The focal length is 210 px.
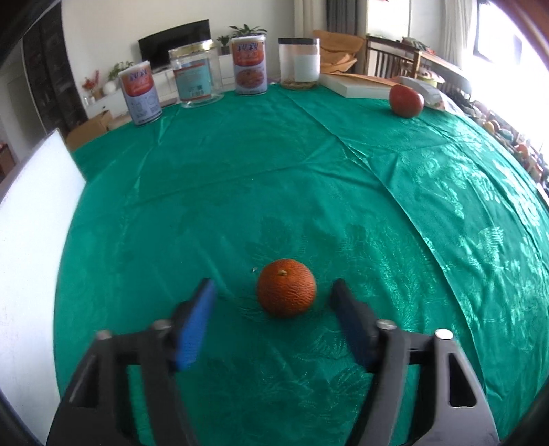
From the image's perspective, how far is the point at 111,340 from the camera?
0.181 ft

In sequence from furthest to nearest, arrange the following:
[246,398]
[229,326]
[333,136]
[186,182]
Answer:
[333,136], [186,182], [229,326], [246,398]

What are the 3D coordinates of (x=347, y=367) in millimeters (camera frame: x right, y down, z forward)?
(40, 78, 91)

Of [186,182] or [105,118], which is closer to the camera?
[186,182]

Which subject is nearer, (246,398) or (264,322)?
(246,398)

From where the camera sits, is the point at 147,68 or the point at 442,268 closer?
the point at 442,268

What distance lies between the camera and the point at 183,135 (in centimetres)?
25.8

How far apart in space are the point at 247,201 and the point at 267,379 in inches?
5.08

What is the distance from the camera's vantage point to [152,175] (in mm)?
203

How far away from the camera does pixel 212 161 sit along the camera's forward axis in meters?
0.210

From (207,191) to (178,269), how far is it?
0.077 metres

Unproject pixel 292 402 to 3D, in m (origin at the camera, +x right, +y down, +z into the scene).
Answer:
(0.010, 0.093, 0.081)

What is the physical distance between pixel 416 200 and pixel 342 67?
177.3cm

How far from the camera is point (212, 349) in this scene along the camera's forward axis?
0.101 m

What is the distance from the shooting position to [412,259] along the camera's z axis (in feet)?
0.427

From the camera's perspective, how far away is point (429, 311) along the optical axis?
105mm

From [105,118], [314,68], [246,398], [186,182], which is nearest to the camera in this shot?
[246,398]

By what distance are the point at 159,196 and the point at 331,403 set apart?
21.1 centimetres

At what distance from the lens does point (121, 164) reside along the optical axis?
0.746 feet

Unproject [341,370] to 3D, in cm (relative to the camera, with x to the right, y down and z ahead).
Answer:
(3.7, 8.0, 9.1)

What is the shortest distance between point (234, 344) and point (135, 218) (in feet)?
0.463

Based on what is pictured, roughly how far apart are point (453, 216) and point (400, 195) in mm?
64

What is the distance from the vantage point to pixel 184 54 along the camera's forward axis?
258 mm
